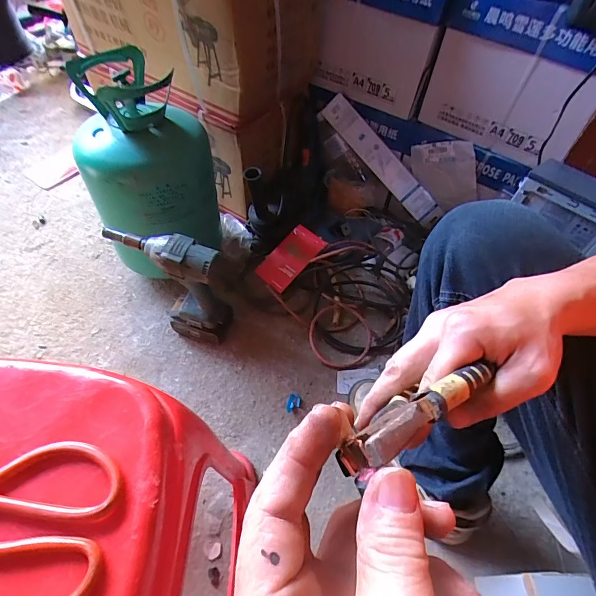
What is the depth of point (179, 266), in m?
0.675
